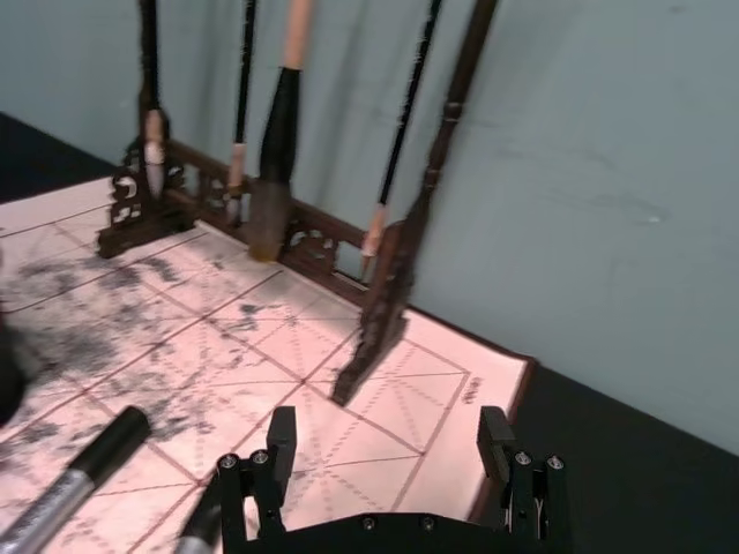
From where this photo was taken, how far away is the point at x=619, y=494? Tell me briefly.
=> The scene depth at the point at x=619, y=494 is 0.306 m.
Which one is deeper in the image, the point at x=60, y=214 or the point at x=270, y=521? Answer in a sentence.
=> Comparing the point at x=270, y=521 with the point at x=60, y=214, the object at greater depth is the point at x=60, y=214.
What's the as-the-crow-flies distance from the point at x=269, y=179 to the point at x=29, y=147? Answer in a sentence.
=> The actual distance between the point at x=269, y=179 and the point at x=29, y=147 is close to 0.421 m.
Compute the norm of the vector from the point at x=60, y=214 to the point at x=619, y=494. Answer in a sentence.
=> The 3D distance between the point at x=60, y=214 and the point at x=619, y=494 comes to 0.531 m.
Between the point at x=269, y=179 and the point at x=92, y=150, what's closest to the camera? Answer in a sentence.
=> Looking at the point at x=269, y=179 and the point at x=92, y=150, what sits nearer the lens is the point at x=269, y=179.
depth from camera for the point at x=29, y=147
Answer in a sentence.
=> The camera is separated from the point at x=29, y=147 by 0.539 m.
does the point at x=234, y=234 exceed 0.7 m in distance from the camera
Answer yes or no.
=> no
How far is it from the point at x=234, y=234 over to the point at x=92, y=150? Answer in a sentence.
=> The direct distance between the point at x=234, y=234 and the point at x=92, y=150 works out to 0.324 m.
